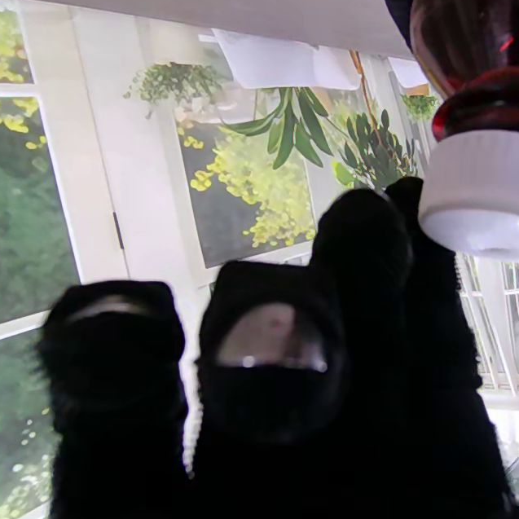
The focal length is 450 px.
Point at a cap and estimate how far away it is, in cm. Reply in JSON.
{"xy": [497, 195], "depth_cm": 8.0}
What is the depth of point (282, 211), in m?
0.630
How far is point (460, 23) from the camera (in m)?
0.099
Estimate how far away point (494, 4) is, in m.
0.094
